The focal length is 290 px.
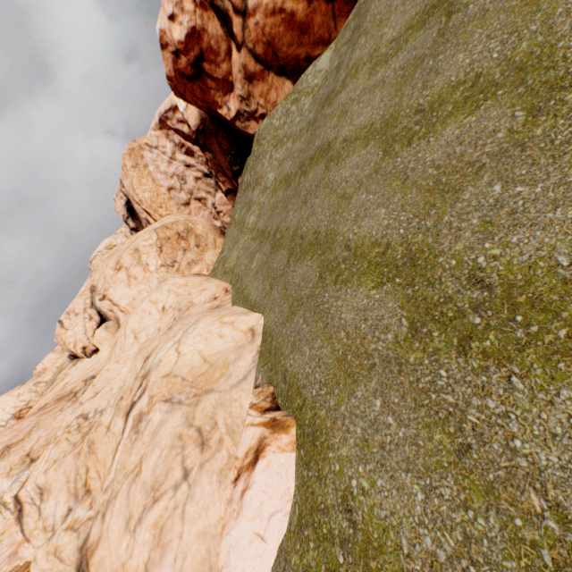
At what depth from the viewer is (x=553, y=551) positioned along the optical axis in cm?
200

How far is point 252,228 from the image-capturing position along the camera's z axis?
61.3 ft

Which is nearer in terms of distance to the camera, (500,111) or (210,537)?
(500,111)

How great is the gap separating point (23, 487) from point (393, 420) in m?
14.2

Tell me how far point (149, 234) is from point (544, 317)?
2830 centimetres

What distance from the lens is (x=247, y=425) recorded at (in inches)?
222

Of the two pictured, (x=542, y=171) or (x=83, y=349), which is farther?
(x=83, y=349)

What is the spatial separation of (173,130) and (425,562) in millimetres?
58691

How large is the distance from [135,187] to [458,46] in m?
69.1

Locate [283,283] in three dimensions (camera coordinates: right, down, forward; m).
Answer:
(-0.07, -0.07, 8.90)

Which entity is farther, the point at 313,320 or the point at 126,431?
the point at 126,431

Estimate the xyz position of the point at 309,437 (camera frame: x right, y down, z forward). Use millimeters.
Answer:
(375, 2396, 4523)

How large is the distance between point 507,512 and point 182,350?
9.42 m

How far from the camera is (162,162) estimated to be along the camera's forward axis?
56.9 m

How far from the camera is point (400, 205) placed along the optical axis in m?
5.09

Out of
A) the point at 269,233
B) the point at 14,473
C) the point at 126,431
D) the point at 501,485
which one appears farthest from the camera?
the point at 14,473

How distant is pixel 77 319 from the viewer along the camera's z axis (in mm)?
29922

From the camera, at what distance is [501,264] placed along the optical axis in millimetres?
3109

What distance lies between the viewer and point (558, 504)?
207 cm

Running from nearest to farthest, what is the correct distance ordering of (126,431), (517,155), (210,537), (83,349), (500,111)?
(517,155)
(500,111)
(210,537)
(126,431)
(83,349)

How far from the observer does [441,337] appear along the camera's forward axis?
3.38m

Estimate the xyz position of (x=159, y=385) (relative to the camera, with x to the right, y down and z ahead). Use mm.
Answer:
(-4090, 3223, 9250)

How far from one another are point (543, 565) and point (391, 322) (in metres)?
2.57
